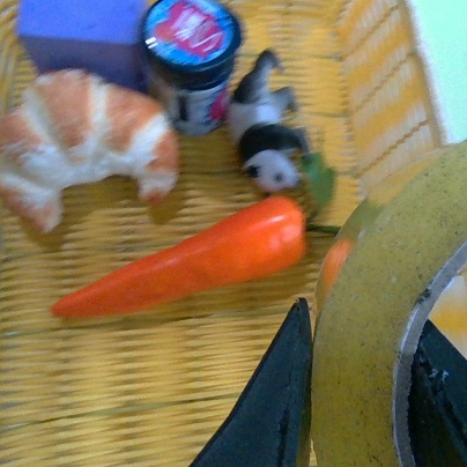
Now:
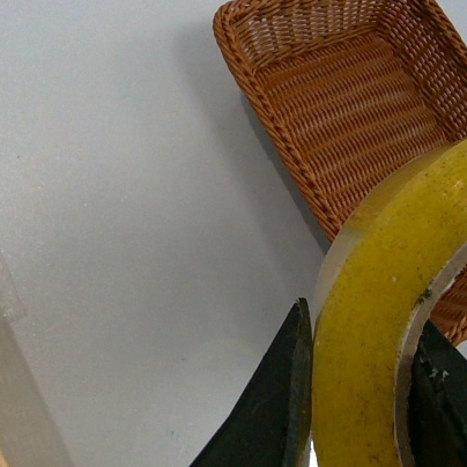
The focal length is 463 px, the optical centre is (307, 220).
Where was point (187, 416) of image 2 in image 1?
out of view
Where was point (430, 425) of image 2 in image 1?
on the gripper
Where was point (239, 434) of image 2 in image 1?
on the gripper
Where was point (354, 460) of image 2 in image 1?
moved
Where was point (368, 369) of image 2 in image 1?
moved
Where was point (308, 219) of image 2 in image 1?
out of view
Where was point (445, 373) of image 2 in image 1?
on the gripper
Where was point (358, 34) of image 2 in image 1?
out of view
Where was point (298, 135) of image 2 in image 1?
out of view
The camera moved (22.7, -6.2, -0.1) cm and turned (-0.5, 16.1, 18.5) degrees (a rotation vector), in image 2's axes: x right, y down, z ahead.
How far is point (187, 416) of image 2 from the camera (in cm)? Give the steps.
In image 1: out of view, so can't triangulate
Depth ≈ 33.5 cm
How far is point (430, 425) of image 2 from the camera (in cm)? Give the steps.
In image 1: it moves with the camera, so can't triangulate
Depth ≈ 7.7 cm
